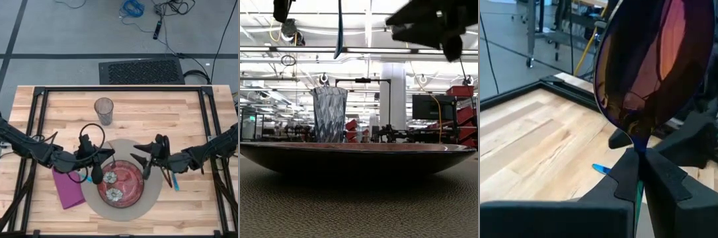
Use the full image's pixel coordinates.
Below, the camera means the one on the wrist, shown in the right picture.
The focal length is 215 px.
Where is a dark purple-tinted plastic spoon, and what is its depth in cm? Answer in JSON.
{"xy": [655, 63], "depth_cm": 9.2}
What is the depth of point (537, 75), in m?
2.707
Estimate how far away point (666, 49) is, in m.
0.090
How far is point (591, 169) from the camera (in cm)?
45.4
